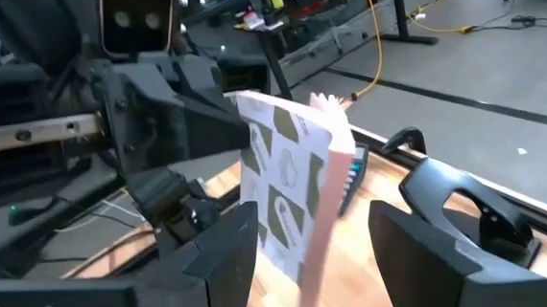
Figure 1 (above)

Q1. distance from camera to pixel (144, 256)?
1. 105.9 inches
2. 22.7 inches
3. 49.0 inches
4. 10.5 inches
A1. 2

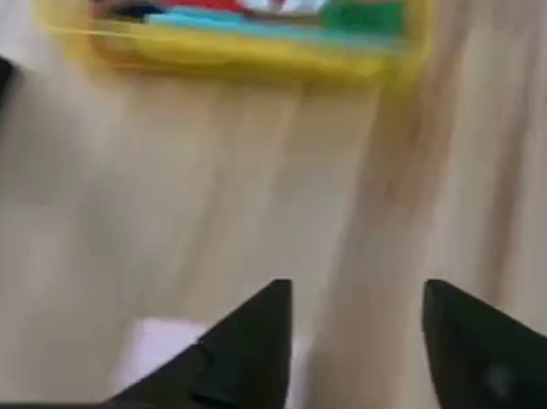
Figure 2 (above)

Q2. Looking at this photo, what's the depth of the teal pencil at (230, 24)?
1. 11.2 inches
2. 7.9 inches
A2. 1

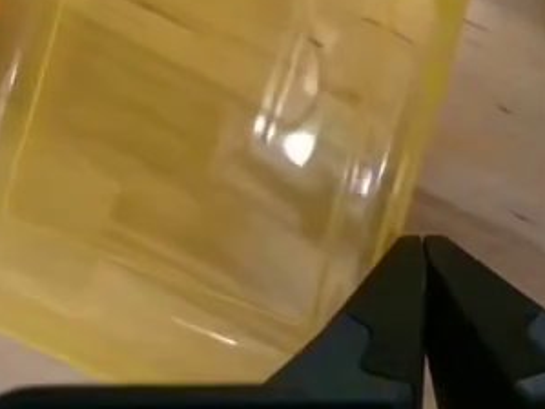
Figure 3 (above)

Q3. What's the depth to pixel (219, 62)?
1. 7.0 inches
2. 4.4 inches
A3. 1

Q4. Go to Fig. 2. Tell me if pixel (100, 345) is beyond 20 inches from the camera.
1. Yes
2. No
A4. 2

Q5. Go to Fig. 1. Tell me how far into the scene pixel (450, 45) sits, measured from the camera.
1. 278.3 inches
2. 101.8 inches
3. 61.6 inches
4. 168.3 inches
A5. 2

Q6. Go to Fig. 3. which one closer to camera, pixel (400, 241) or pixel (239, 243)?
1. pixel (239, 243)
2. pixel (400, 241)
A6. 2

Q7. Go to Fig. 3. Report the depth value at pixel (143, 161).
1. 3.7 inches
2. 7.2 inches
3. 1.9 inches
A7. 2

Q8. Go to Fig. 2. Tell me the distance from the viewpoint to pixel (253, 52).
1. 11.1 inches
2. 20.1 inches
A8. 1

